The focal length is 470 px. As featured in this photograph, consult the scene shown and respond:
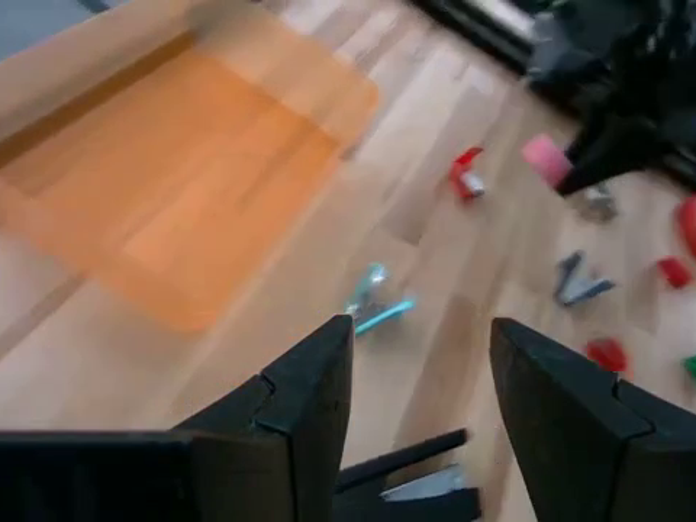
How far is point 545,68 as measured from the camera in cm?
64.4

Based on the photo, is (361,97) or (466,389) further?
(361,97)

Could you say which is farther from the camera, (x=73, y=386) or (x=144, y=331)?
(x=144, y=331)

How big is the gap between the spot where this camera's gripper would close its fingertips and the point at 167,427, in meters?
0.221

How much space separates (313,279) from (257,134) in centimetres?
14.8

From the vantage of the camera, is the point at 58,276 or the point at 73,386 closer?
the point at 73,386

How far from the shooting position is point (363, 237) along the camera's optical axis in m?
0.398

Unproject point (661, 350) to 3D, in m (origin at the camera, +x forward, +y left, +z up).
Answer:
(0.448, -0.317, -0.090)

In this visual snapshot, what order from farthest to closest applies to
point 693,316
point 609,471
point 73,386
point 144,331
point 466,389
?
point 693,316 → point 466,389 → point 144,331 → point 73,386 → point 609,471

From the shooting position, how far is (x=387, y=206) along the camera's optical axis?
42.5cm

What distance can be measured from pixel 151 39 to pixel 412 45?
0.318 metres

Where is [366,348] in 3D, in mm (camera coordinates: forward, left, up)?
(344, -14, -64)

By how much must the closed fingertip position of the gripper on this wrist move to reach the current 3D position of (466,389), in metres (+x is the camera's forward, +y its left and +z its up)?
(0.245, -0.073, -0.078)

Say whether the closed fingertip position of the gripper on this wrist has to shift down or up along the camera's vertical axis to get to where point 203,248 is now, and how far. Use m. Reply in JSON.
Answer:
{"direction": "up", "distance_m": 0.029}

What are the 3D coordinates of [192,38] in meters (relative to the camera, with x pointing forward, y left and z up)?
(0.445, 0.143, 0.206)

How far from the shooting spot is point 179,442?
0.036 meters

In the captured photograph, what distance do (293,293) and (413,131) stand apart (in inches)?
9.65

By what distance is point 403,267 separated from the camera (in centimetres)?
39.5

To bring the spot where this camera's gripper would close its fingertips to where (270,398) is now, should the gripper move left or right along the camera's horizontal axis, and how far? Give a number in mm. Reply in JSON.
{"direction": "left", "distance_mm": 29}

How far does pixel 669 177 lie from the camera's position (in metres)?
0.645

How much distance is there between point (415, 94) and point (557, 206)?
205 mm

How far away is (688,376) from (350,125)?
418 millimetres

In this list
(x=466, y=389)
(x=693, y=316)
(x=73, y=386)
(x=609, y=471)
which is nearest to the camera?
(x=609, y=471)

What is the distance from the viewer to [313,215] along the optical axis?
1.287 feet

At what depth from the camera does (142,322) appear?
30.4cm

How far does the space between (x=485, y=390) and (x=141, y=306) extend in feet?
0.832

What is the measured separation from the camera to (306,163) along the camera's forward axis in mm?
420
